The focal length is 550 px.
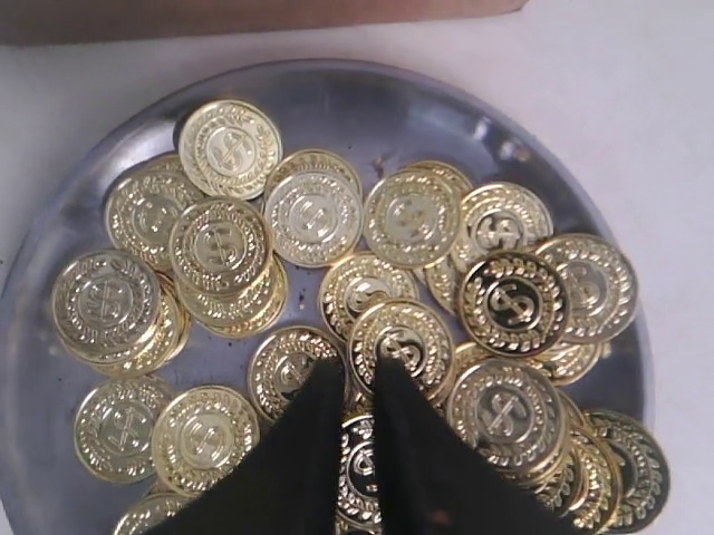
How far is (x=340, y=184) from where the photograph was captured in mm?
187

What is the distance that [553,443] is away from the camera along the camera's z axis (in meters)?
0.158

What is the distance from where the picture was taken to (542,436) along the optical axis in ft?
0.522

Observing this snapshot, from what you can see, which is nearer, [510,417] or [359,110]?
[510,417]

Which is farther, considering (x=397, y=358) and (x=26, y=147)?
(x=26, y=147)

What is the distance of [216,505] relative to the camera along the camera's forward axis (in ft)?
0.217

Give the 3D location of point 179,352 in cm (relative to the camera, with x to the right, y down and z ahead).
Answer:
(-6.0, 3.6, 18.7)

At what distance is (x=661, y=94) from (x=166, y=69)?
17.6 cm

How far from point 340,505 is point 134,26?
173 millimetres

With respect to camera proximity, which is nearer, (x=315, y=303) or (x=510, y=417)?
(x=510, y=417)

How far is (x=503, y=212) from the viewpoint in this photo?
0.586 feet

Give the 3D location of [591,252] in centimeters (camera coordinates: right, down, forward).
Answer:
(7.2, 0.2, 16.9)

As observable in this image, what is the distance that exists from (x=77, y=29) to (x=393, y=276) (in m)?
0.138

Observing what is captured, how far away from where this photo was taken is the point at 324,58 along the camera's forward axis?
0.184 metres

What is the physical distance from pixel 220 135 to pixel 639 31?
0.152 meters

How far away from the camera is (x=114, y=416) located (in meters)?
0.182

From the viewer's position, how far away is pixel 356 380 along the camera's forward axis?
17.7cm

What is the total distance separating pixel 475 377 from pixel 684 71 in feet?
0.426

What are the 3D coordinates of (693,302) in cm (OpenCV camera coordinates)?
(11.1, 1.9, 18.2)

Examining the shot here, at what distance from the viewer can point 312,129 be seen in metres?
0.192

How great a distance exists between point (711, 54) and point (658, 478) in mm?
145
